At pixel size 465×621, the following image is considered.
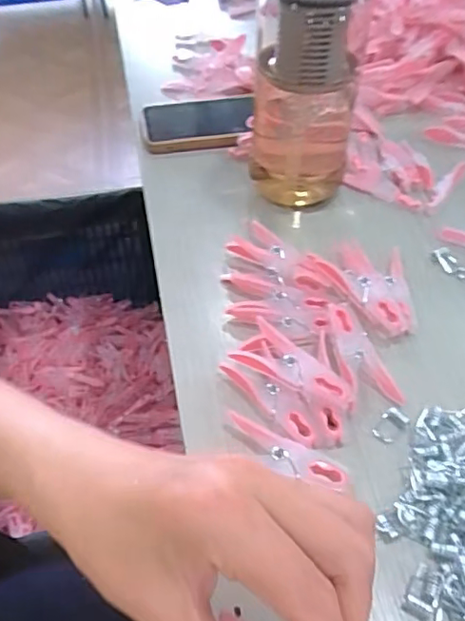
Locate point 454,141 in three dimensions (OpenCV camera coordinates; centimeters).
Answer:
(20.4, -15.4, 54.0)

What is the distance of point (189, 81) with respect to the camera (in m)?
0.640

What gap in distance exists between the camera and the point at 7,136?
1.965 metres

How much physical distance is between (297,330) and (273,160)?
21.1cm

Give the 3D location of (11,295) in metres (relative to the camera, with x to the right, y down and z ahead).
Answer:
(-0.467, -0.030, 1.191)

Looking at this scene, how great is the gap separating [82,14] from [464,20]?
226.1 cm

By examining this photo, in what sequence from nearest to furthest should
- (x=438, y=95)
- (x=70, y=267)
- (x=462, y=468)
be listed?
(x=462, y=468)
(x=438, y=95)
(x=70, y=267)

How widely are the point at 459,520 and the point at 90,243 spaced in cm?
98.2

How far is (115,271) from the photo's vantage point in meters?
1.203

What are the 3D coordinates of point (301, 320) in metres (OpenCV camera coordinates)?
(0.048, 0.008, 0.395)

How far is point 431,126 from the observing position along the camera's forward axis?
0.551m

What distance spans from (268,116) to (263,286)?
17.1 cm

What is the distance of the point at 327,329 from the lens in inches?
15.19

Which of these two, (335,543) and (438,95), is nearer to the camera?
(335,543)

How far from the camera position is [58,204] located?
3.544 feet

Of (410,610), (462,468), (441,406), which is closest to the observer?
(410,610)

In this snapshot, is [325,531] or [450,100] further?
[450,100]

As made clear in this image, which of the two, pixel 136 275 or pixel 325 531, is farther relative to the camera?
pixel 136 275

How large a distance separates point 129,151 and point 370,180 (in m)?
1.429

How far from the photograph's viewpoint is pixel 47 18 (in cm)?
231.4

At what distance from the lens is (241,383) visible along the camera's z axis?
358 mm

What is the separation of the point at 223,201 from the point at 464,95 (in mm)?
279

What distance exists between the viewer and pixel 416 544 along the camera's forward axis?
0.292 m
